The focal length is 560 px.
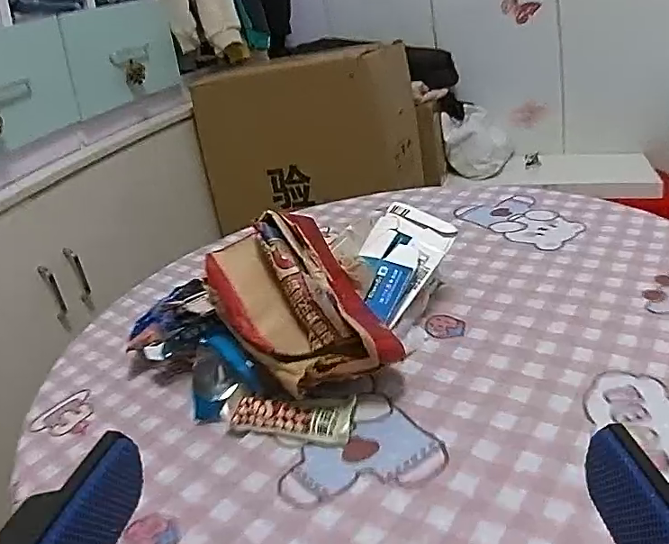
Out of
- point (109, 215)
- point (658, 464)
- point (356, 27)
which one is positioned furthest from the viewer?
point (356, 27)

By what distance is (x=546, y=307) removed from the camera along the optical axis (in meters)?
0.37

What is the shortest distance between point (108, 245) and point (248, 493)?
880 millimetres

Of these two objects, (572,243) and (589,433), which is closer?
(589,433)

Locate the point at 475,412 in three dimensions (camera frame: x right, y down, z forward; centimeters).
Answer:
(7.8, 7.8, 29.3)

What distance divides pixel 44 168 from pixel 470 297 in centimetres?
89.2

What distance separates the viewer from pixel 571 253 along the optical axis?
17.12 inches

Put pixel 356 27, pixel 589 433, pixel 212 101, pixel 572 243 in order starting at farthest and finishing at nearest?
pixel 356 27 → pixel 212 101 → pixel 572 243 → pixel 589 433

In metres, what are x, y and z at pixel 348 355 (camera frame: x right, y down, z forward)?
(0.007, 0.046, 0.303)

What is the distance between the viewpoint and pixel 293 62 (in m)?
1.14

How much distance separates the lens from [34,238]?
866 mm

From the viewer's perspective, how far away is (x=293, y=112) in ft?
3.83

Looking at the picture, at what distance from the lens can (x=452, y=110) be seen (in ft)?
5.21

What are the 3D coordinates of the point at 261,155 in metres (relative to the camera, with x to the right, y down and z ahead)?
(-0.167, -0.265, 1.237)

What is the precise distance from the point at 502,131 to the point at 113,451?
178.9 centimetres

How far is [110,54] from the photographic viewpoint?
1.12 meters

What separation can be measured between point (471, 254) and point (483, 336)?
125mm

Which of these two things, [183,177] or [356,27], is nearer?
[183,177]

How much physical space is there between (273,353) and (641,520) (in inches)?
9.07

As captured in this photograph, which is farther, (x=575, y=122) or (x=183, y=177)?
(x=575, y=122)

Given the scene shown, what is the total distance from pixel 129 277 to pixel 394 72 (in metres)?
0.75

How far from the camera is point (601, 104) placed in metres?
1.56

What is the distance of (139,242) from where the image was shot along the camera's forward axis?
44.03 inches
